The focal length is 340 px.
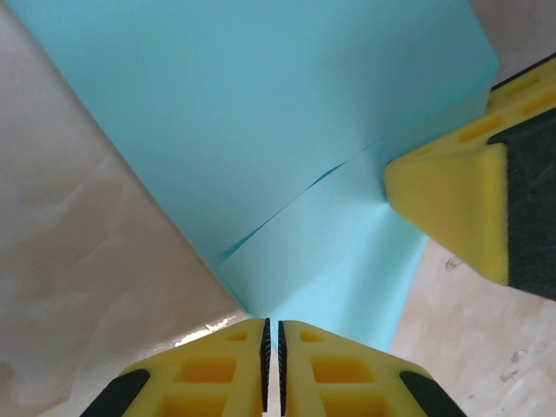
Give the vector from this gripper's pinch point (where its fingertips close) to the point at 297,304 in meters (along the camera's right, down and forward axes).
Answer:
(0.007, -0.004, 0.016)

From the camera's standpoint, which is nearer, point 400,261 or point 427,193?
point 427,193

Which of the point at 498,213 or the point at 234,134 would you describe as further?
the point at 234,134

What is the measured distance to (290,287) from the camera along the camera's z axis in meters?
0.11

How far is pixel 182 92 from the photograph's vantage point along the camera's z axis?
8.7 centimetres

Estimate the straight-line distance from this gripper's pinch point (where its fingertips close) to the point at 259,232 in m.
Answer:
0.03

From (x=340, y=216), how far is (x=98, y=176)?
2.74 inches

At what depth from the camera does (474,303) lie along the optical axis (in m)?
0.14

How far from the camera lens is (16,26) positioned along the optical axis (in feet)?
0.24

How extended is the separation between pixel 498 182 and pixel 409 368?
0.136 ft

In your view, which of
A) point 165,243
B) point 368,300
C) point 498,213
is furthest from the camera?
point 368,300

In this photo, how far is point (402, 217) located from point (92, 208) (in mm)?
93

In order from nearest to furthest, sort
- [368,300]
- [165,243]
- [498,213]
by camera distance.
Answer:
[498,213]
[165,243]
[368,300]

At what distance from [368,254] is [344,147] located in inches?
1.41

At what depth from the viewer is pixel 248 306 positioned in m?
0.10

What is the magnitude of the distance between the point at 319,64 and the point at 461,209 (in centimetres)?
5.5

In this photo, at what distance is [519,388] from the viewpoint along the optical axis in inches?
6.57

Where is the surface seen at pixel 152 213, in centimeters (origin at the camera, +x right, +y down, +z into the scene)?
(-3.2, 0.0, 9.0)

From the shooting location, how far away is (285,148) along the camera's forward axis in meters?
0.10

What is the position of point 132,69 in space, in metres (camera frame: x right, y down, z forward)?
(-0.034, -0.034, 0.082)

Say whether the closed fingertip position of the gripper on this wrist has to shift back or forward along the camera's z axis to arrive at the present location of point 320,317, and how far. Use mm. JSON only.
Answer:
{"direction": "forward", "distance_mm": 19}

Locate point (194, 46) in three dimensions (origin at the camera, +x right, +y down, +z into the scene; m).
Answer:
(-0.020, -0.042, 0.086)

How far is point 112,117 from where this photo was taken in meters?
0.08

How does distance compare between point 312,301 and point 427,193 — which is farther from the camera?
point 312,301

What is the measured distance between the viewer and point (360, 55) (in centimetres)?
10.2

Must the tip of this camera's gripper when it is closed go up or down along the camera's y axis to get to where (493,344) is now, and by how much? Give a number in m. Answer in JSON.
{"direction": "down", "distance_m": 0.026}
